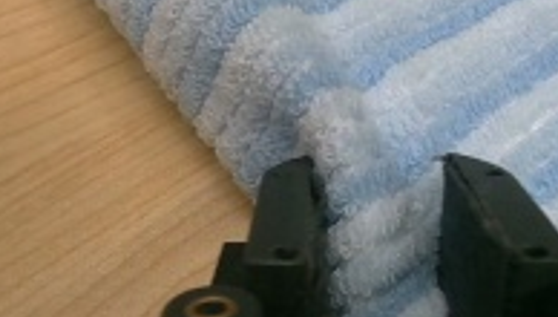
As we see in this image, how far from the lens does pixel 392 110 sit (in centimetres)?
10.3

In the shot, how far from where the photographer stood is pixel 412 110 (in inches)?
4.14

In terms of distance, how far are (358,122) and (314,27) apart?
2.1 centimetres

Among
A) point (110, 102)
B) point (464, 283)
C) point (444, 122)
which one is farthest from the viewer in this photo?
point (110, 102)

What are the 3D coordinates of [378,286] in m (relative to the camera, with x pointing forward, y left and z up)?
(0.091, -0.015, -0.019)

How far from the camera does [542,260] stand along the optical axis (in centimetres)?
7.0

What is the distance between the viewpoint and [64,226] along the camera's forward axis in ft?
0.37

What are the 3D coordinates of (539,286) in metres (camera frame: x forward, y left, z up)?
(0.070, -0.030, -0.015)

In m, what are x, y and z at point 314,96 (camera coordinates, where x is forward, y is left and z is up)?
(0.096, -0.006, 0.009)

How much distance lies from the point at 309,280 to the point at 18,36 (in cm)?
9.5

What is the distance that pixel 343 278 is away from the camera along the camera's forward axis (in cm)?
9.0

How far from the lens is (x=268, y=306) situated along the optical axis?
0.07 metres

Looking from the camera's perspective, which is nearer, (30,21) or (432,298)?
(432,298)

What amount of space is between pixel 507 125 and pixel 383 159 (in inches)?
1.12

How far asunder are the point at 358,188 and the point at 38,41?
0.266 feet

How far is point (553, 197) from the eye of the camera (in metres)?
0.10

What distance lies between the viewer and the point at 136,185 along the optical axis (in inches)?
4.67

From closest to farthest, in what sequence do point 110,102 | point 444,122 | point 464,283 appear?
1. point 464,283
2. point 444,122
3. point 110,102

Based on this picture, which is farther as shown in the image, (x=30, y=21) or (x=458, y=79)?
(x=30, y=21)

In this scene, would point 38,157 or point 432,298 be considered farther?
point 38,157

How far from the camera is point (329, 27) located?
11.2 cm

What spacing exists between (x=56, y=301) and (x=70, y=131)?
0.03 meters
